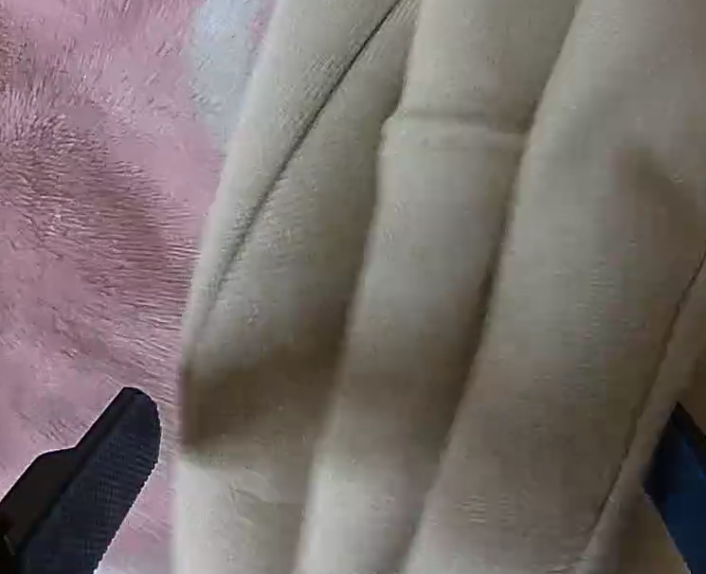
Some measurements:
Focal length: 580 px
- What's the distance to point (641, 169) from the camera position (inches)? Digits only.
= 3.4
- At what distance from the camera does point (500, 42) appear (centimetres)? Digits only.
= 9.2
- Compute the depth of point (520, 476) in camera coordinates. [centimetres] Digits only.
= 9.5
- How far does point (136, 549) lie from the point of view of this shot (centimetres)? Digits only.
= 13.1
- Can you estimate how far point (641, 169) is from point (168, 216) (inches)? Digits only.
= 3.5
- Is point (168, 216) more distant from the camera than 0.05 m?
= yep
